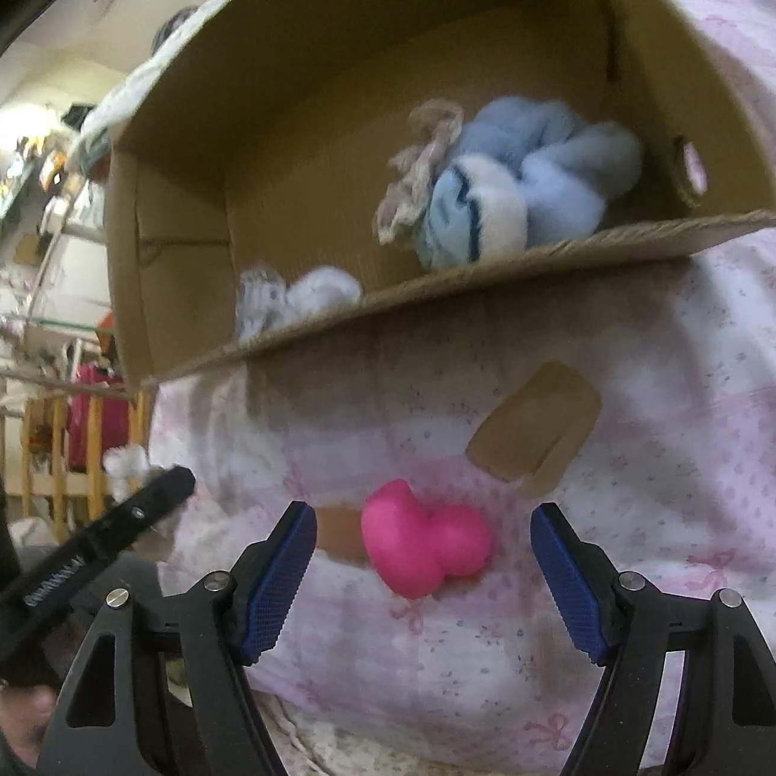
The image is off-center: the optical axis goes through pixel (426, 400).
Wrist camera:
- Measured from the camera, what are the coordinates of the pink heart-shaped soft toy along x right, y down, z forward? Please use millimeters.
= (0, 50, 125)
